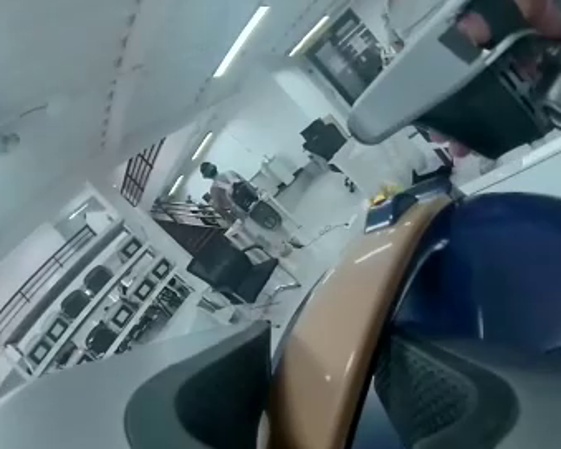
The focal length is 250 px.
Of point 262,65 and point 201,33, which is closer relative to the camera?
point 201,33

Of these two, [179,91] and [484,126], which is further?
[179,91]

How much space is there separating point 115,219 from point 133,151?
110.5 centimetres

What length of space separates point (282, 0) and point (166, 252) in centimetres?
404.9

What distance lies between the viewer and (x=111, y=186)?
3101 millimetres

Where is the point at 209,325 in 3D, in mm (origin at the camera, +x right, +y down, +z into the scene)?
(-662, 922, 2230)

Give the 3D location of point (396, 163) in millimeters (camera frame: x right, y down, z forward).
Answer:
(732, -389, 1442)

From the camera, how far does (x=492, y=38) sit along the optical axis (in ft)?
0.224

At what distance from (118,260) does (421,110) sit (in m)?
3.181

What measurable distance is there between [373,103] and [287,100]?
17.515 ft

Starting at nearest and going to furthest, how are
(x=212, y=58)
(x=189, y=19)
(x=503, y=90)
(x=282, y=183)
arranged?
(x=503, y=90)
(x=189, y=19)
(x=212, y=58)
(x=282, y=183)

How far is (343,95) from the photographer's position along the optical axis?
6171 mm

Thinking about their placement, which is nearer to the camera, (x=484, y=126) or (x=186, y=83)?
(x=484, y=126)

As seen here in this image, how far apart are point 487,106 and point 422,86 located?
0.142 ft

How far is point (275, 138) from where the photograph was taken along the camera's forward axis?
5.450 metres

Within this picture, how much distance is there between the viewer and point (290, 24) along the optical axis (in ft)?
13.461

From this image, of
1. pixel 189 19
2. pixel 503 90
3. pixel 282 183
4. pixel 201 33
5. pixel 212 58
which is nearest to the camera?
pixel 503 90

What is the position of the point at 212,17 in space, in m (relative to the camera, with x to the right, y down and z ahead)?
(-0.906, -2.442, 2.430)

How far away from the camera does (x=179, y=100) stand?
3.751 metres

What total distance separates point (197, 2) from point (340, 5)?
13.695 ft

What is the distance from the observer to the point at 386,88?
0.338ft

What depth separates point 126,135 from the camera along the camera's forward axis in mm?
3355

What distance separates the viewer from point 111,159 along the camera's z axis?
3.198 m
